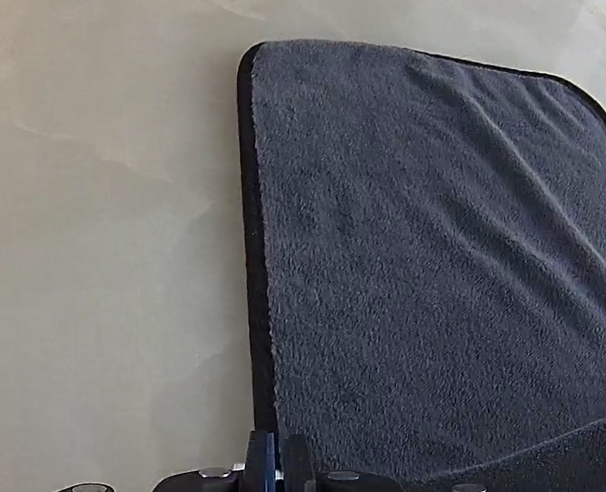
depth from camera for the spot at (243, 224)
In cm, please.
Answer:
28.6
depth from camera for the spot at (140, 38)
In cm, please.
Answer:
37.6
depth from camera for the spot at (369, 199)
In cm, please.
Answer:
30.0
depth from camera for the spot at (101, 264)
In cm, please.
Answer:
25.8
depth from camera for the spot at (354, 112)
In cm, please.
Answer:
34.7
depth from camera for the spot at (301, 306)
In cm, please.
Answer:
25.3
